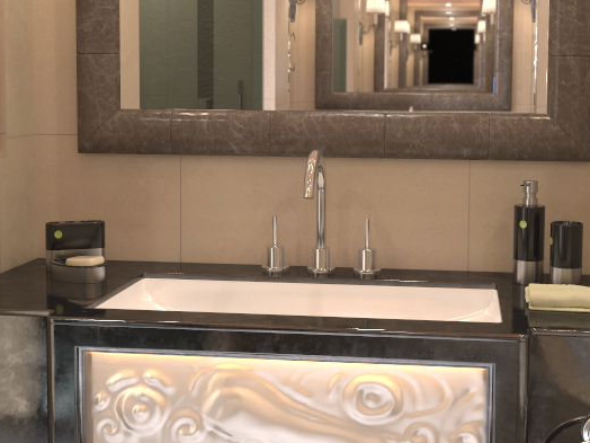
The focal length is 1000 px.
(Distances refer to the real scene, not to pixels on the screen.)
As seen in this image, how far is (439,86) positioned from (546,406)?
0.74 m

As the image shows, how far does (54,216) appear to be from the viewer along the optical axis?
7.56 feet

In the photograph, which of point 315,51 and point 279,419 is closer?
point 279,419

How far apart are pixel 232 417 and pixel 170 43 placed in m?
0.87

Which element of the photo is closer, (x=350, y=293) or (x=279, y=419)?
(x=279, y=419)

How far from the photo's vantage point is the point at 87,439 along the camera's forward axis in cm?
180

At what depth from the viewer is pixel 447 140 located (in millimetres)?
2091

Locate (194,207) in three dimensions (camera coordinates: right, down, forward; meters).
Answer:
(-0.22, -0.03, 2.25)

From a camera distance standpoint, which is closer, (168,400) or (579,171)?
(168,400)

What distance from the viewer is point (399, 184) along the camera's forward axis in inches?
85.1

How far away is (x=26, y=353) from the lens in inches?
71.6

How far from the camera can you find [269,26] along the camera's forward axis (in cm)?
214

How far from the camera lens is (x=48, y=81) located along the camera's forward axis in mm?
2264

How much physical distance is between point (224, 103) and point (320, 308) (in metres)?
0.49

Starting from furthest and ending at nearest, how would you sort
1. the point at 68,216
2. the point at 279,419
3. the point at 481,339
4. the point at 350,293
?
the point at 68,216 → the point at 350,293 → the point at 279,419 → the point at 481,339

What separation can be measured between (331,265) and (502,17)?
652mm

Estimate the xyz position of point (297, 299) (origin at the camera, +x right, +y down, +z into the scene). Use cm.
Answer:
(1, 16, 209)

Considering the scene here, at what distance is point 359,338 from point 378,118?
617 millimetres

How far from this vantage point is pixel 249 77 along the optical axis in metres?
2.17

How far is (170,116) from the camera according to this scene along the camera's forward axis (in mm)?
2194

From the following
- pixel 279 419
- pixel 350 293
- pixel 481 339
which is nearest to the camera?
pixel 481 339

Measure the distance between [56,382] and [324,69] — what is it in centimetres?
85

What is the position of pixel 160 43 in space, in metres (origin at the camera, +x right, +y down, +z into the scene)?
(-0.30, -0.39, 2.19)
